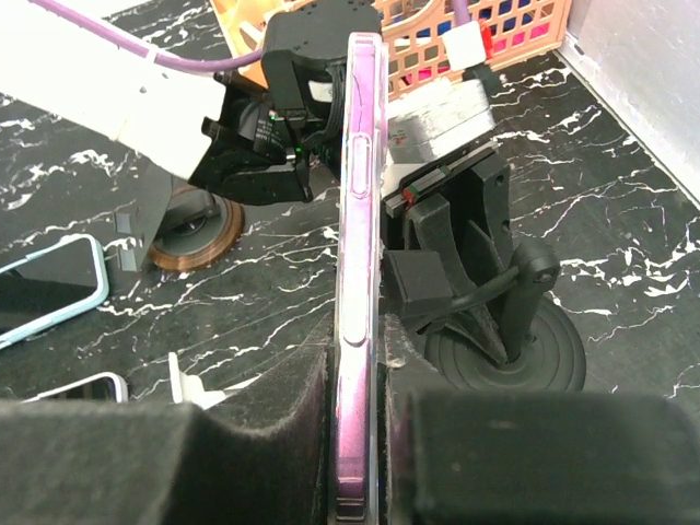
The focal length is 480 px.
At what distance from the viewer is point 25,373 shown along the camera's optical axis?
1.320 ft

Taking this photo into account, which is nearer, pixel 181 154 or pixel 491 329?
pixel 491 329

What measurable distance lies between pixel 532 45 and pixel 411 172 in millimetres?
315

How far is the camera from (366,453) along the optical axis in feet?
0.32

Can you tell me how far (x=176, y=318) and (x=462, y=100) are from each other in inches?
11.75

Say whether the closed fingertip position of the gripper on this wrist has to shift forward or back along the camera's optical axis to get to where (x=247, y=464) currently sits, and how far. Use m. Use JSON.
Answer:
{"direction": "back", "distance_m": 0.101}

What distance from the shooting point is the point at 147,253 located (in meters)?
0.43

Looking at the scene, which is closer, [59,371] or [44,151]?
[59,371]

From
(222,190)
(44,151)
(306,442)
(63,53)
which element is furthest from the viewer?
(44,151)

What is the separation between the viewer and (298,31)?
0.874 ft

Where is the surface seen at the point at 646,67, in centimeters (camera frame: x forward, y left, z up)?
(39.7, -26.1, 17.2)

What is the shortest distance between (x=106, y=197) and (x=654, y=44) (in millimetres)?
523

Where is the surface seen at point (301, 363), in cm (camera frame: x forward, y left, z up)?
(10.0, 1.0, -2.1)

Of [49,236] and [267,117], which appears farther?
[49,236]

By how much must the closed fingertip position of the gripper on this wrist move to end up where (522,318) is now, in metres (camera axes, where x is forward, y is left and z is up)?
(0.111, -0.094, -0.013)

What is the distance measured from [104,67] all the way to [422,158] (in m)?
0.20

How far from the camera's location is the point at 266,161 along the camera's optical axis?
328 mm

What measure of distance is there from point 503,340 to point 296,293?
0.18m

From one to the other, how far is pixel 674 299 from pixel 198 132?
0.36 metres

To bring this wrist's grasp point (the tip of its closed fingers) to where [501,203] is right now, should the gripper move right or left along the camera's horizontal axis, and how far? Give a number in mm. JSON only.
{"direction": "right", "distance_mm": 86}

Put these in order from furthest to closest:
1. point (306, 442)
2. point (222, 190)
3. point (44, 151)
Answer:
1. point (44, 151)
2. point (222, 190)
3. point (306, 442)

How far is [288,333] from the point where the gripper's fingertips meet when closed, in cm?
23.8

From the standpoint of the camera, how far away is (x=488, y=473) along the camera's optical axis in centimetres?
3.0

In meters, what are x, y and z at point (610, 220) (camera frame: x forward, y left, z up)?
(0.378, -0.217, 0.035)

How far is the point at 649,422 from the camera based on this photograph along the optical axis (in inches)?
1.23

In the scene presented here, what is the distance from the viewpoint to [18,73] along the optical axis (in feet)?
0.90

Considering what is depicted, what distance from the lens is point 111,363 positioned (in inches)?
15.50
